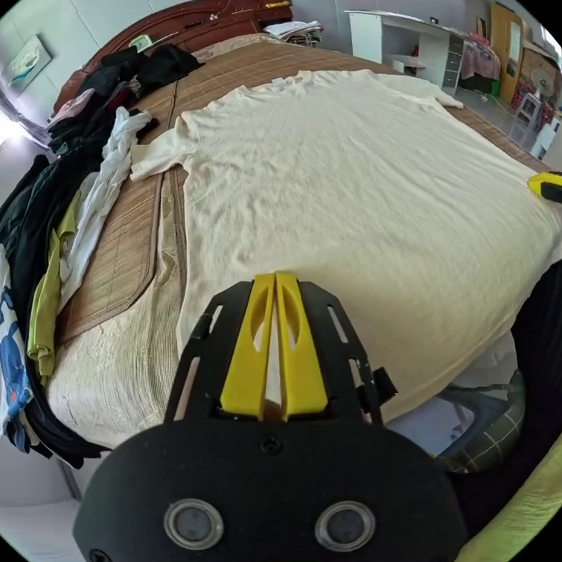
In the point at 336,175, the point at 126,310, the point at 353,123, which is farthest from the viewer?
the point at 353,123

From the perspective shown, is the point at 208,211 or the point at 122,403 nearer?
the point at 122,403

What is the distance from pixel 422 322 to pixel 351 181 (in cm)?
20.3

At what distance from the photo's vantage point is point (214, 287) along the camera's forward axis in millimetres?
224

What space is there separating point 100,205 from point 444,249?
24.65 inches

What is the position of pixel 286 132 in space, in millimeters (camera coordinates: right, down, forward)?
(13, -281, 342)

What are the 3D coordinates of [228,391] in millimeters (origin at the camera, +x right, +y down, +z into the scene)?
(-17, 37, 62)

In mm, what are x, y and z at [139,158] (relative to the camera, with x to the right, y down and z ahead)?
(-362, -318, 413)

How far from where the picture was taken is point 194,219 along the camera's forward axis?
0.913 feet

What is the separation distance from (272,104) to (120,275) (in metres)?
0.50

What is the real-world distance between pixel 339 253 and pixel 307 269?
0.133ft

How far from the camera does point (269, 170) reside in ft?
0.99

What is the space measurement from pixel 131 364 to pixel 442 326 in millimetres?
313

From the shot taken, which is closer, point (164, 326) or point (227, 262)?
point (164, 326)

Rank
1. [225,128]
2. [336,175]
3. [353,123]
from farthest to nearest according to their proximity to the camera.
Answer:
[225,128] → [353,123] → [336,175]

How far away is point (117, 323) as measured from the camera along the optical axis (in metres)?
0.22

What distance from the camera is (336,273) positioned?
0.21 meters

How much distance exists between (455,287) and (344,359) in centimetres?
19.2

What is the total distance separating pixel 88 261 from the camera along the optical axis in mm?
308

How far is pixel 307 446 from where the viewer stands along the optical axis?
4.5 centimetres

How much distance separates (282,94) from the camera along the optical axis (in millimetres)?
423

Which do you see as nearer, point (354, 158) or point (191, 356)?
point (191, 356)

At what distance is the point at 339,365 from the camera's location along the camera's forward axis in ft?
0.24
